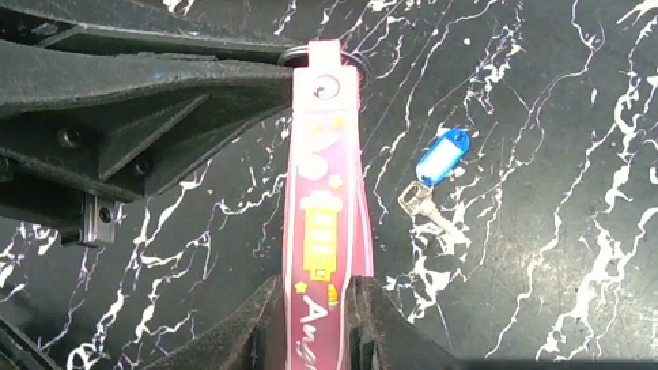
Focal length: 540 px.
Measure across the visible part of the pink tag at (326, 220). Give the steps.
Actual size: about 2.2 cm
Opposite edges: (286, 220), (367, 220)
Size in pixels = 367 - 286 = 81 px
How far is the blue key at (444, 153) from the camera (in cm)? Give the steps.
Actual size: about 5.1 cm
Opposite edges: (421, 181), (465, 130)
Size in pixels = sqrt((465 - 421)^2 + (181 - 130)^2) = 67 px
Distance = focal length * actual size / size in pixels = 540 * 5.1 / 67 = 41.1 cm
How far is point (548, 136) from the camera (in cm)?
38.2
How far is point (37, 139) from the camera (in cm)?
15.9
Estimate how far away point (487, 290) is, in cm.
37.8
